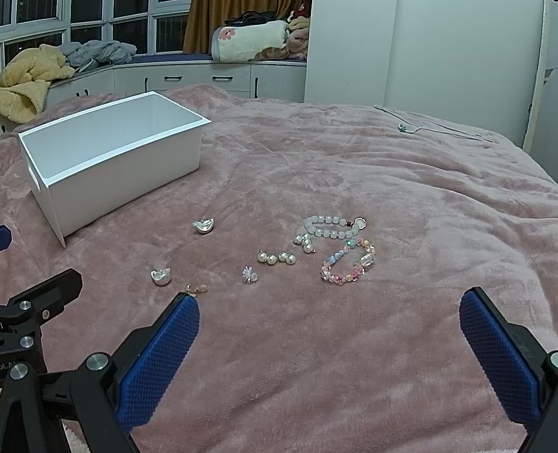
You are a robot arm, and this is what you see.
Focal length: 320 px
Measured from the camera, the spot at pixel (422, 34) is 119.2 cm away.
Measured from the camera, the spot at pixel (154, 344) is 8.5 cm away.
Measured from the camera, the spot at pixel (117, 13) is 224.6 cm away.
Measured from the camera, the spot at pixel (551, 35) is 99.1 cm away.
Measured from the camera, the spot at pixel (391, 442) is 20.5 cm away.
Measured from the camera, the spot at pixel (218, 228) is 43.5 cm away.
